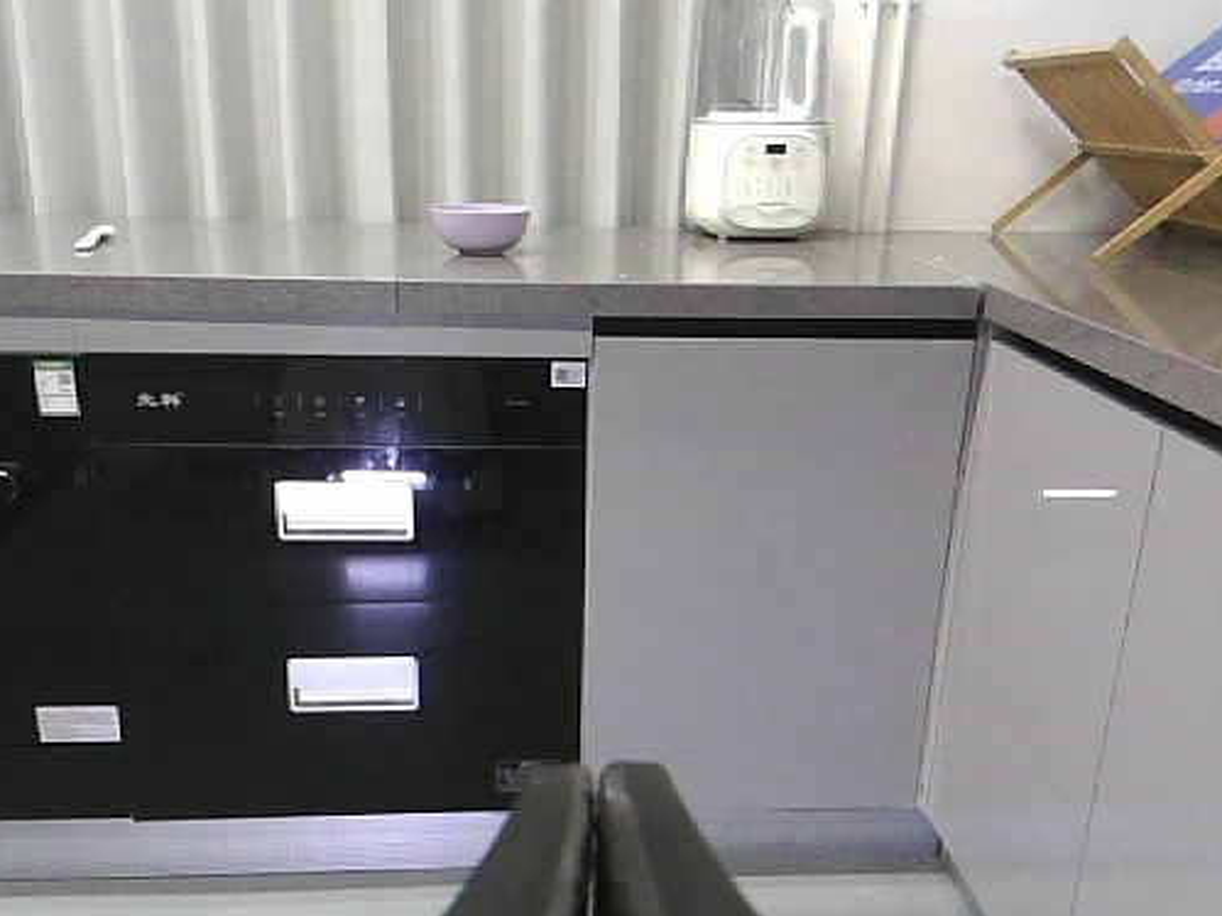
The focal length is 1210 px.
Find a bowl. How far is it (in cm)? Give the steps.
Position in the image: (478, 231)
Endpoints: (437, 229), (525, 229)
Apparent size = 525 - 437 = 88 px
Physical size ~ 11.3 cm
Distance from the camera = focal length * physical size / apparent size = 1210 * 11.3 / 88 = 155.4 cm
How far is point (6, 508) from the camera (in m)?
1.449
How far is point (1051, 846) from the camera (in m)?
1.260
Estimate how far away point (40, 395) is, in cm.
140.6
